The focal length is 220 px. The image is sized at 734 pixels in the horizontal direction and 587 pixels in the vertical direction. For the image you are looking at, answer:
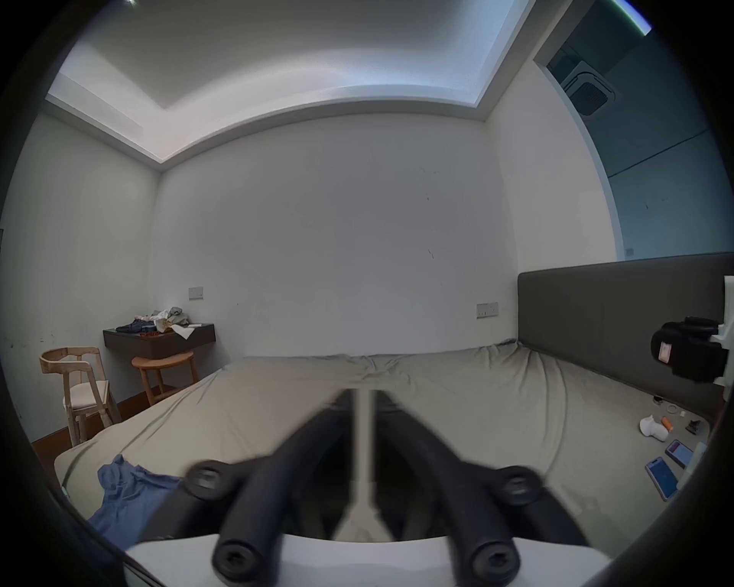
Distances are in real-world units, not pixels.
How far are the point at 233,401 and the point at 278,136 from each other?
189.5cm

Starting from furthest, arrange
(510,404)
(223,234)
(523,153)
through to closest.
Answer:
(223,234) > (523,153) > (510,404)

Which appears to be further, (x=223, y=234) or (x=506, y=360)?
(x=223, y=234)

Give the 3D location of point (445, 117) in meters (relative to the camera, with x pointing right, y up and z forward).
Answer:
(0.654, 1.492, 1.353)

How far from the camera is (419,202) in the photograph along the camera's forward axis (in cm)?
137.0

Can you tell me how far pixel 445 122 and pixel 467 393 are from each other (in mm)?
1925

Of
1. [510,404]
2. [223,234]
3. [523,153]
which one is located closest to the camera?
[510,404]

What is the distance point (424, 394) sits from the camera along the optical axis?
31.99 inches

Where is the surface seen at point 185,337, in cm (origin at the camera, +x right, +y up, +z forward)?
(-116.7, -27.4, 106.1)

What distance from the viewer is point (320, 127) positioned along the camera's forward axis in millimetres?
1389

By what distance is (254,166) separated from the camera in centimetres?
140.6

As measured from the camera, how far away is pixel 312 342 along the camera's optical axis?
1.407m

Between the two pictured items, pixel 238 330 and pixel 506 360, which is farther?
pixel 238 330

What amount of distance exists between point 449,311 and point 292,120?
195.2cm

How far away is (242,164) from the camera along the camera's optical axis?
4.622ft

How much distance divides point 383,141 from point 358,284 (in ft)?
3.619

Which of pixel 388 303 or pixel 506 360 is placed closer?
pixel 506 360

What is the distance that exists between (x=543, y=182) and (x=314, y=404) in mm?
1709

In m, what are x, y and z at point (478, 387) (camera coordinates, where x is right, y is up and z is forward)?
(0.477, -0.397, 0.799)

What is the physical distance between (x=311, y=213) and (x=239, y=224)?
23.12 inches

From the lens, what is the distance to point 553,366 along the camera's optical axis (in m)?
0.800

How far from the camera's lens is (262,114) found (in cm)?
125.6

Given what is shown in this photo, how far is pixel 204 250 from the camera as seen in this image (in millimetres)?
1420
